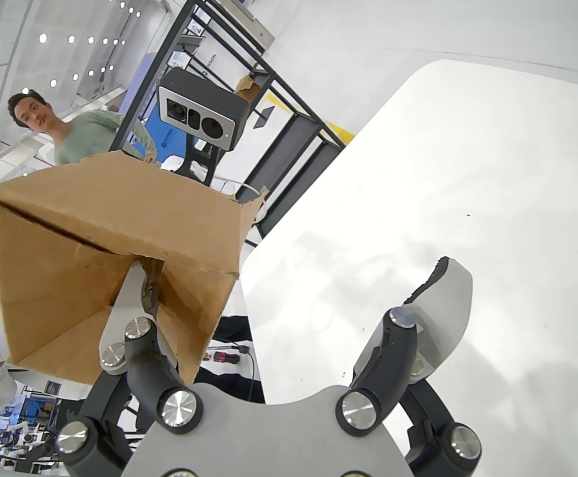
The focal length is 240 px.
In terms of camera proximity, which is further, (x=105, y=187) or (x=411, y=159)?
(x=411, y=159)

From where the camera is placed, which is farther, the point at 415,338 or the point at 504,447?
the point at 504,447

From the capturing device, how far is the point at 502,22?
1138 millimetres

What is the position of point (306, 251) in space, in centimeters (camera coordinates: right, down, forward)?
(2.3, 3.3, 48.8)

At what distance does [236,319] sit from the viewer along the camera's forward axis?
1.05 m

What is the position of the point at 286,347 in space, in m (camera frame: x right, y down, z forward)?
(-0.013, 0.197, 0.420)

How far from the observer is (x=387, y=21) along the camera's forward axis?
184.2 cm

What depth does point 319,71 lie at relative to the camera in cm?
236.5

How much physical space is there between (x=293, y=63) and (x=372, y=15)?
1.13 m

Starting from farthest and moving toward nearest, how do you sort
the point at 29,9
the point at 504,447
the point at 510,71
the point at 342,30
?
the point at 29,9
the point at 342,30
the point at 510,71
the point at 504,447

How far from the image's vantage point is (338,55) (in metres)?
2.22

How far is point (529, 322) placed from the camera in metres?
0.22

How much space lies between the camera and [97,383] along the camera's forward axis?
74mm

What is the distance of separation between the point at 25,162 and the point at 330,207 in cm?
596.5

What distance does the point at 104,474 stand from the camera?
2.10 inches

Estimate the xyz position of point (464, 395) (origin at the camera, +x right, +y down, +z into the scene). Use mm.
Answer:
(170, 154, 229)

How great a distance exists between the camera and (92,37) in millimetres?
4110

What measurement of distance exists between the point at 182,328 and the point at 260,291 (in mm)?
430

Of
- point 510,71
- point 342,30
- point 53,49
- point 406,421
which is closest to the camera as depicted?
point 406,421

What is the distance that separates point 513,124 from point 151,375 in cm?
42.9

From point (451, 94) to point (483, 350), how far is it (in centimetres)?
36.8

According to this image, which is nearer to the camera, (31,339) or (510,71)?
(31,339)

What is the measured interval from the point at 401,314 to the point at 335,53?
2.82 meters
